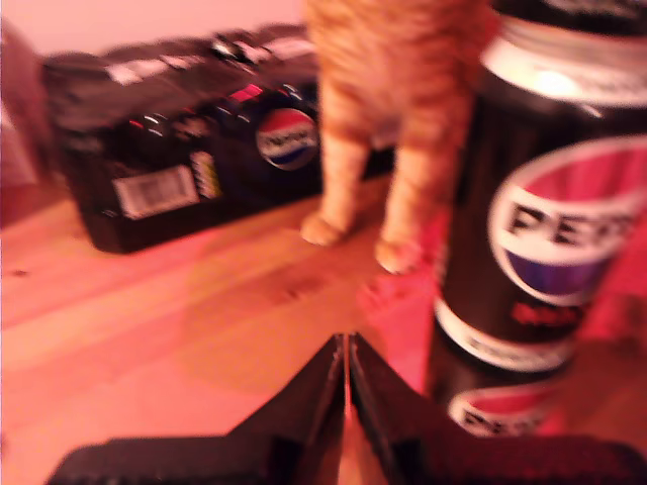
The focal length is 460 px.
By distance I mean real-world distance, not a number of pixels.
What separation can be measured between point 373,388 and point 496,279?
0.095m

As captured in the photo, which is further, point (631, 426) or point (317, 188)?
point (317, 188)

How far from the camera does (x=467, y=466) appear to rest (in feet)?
0.173

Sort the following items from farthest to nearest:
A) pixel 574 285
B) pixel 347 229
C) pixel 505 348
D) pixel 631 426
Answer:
1. pixel 347 229
2. pixel 631 426
3. pixel 505 348
4. pixel 574 285

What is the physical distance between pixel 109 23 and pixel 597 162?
600 millimetres

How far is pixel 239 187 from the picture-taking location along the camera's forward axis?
1.451ft

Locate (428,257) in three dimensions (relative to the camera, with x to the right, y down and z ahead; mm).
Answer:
(89, 8, 415)

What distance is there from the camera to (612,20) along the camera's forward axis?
4.65 inches

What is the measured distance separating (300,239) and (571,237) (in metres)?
0.305

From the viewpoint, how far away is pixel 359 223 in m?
0.458

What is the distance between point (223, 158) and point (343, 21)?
0.603 ft

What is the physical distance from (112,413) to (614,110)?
1.014ft

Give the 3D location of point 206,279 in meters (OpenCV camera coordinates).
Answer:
(-0.107, 0.027, 0.394)

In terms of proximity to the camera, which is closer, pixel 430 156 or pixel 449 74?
pixel 449 74

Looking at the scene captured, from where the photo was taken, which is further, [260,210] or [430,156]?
[260,210]

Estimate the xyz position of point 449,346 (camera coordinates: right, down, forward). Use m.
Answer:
(0.055, 0.046, 0.214)

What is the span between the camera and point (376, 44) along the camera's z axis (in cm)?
28.1

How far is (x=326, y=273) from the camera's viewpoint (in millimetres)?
399

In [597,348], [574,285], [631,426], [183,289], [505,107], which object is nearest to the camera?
[505,107]

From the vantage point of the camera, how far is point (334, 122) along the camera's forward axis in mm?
342

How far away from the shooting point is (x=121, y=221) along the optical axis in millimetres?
399

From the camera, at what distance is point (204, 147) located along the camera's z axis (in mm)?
407
